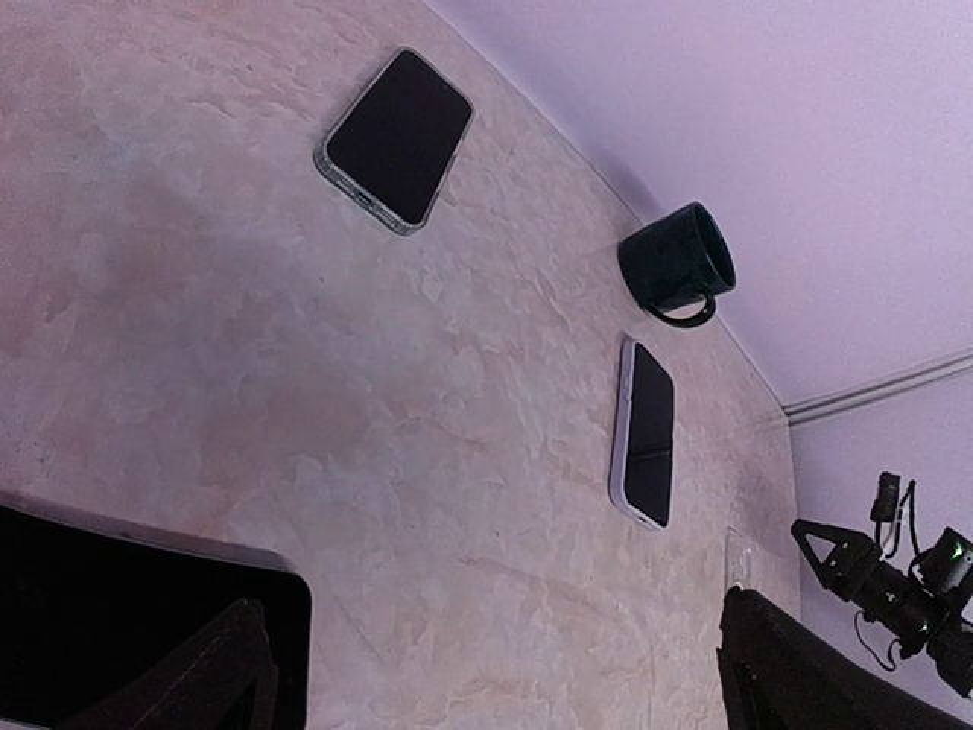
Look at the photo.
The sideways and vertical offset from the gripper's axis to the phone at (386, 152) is 2.3 inches to the left and 2.8 inches up.
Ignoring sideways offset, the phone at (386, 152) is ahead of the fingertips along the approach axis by 9.8 inches.
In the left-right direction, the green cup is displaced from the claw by 6.5 inches to the right.
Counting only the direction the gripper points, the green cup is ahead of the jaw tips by 14.8 inches.
